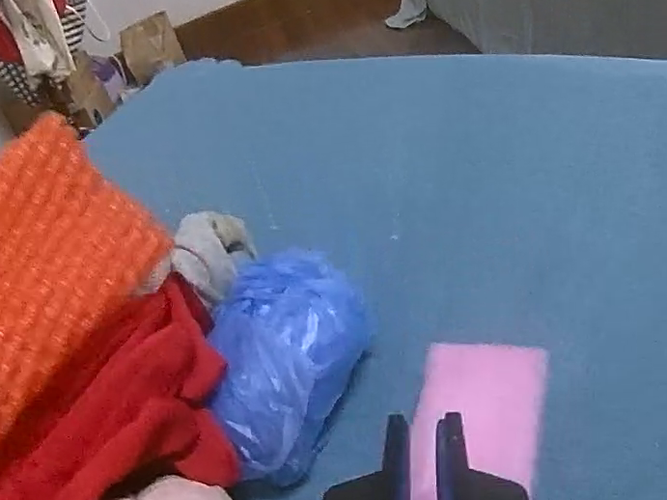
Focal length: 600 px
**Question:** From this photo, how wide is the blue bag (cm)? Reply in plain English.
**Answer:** To fit around the blue bag, the fingers should spread 4.7 cm.

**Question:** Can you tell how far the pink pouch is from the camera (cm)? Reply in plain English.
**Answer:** Seen from the camera, the pink pouch lies at a depth of 19.1 cm.

